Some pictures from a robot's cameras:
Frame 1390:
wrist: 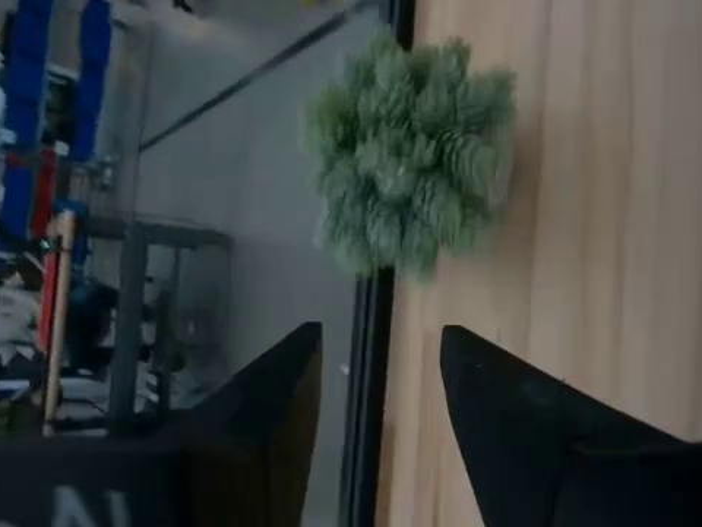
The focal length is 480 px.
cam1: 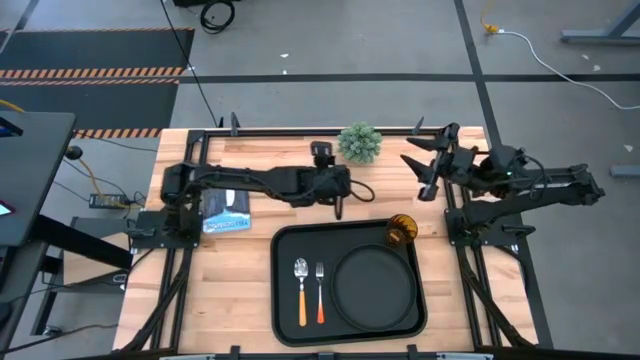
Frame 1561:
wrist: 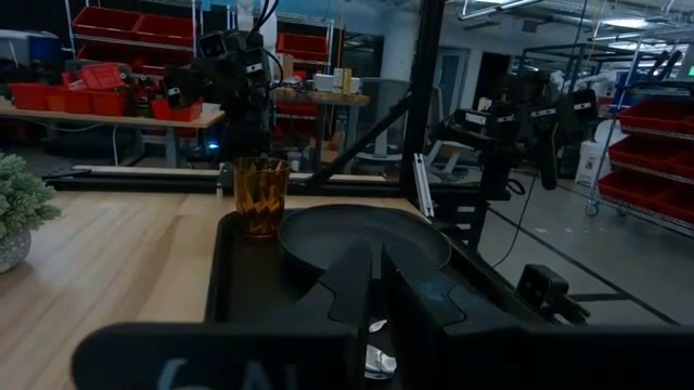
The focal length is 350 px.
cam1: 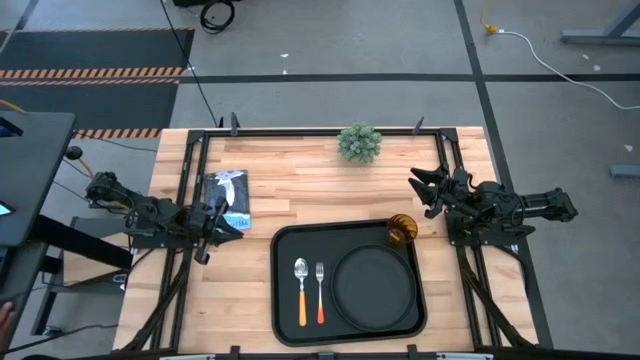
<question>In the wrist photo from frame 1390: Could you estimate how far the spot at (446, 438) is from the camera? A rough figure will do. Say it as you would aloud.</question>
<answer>thirty-four centimetres</answer>
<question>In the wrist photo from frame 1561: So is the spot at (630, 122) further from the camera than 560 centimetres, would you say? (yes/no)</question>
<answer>no</answer>
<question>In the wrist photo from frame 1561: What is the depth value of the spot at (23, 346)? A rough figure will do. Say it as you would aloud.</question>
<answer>thirty centimetres</answer>
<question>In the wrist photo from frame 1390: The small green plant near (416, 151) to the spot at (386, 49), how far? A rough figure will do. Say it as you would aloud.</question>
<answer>seven centimetres</answer>
